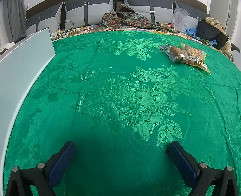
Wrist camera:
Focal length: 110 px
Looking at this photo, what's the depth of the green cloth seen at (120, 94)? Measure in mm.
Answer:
around 158 mm
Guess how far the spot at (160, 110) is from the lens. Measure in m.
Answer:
around 0.138 m
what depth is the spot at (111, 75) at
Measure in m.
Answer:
around 0.189 m
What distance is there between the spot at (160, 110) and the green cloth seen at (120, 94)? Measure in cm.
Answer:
around 6.1 cm
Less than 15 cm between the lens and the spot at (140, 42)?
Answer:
no
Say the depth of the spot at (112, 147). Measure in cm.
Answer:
around 10.7 cm
